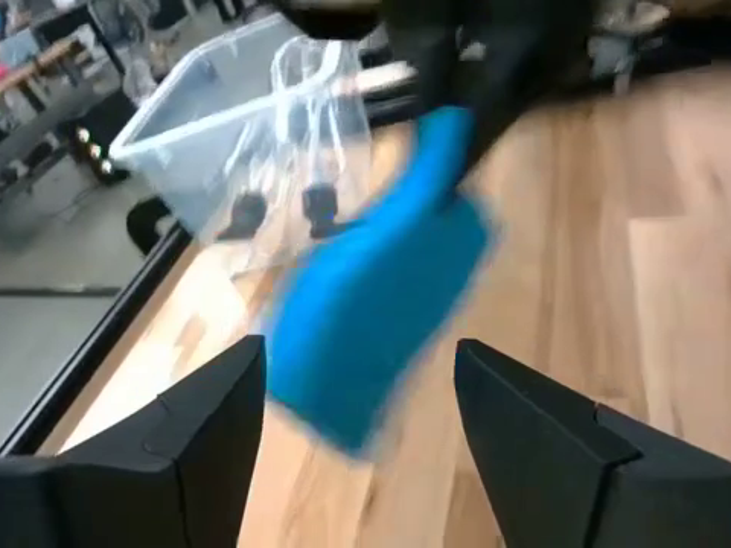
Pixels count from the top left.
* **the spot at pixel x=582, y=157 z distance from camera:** 0.42 m
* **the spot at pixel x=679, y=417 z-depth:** 0.25 m
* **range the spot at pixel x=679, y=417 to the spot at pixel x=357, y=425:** 0.18 m
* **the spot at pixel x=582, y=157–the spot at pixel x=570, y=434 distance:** 0.40 m
